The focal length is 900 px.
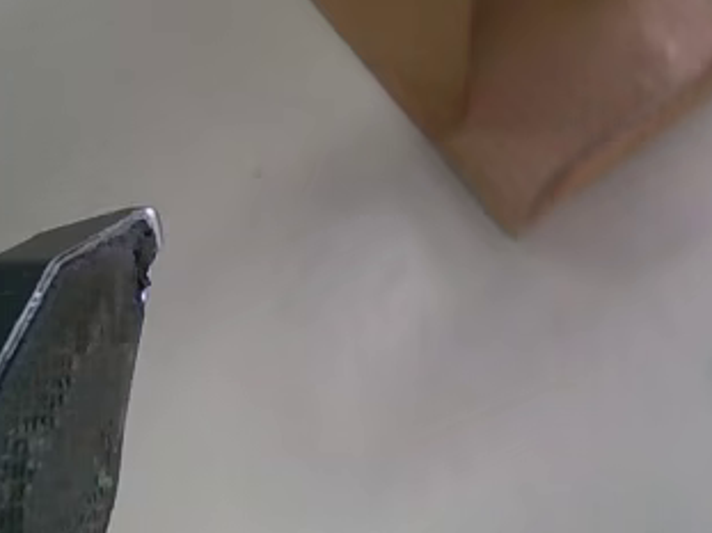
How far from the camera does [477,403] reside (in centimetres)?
17.2

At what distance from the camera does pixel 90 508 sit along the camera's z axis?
3.25 inches

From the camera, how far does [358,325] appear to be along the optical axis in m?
0.18

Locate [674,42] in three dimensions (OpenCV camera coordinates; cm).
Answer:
(7.0, -4.9, 18.9)

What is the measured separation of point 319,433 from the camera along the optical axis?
6.89 inches

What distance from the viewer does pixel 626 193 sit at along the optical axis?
184 millimetres

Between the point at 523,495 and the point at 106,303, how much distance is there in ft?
0.32

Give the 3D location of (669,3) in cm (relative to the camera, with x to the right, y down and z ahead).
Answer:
(7.0, -5.8, 19.2)

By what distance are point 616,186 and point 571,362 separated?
4.0 cm

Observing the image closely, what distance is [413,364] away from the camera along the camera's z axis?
17.7cm

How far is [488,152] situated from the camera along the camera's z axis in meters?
0.19

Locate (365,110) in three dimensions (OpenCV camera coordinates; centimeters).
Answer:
(0.2, -3.5, 20.0)

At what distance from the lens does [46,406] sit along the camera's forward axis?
7.4cm

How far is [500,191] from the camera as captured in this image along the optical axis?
0.19 m
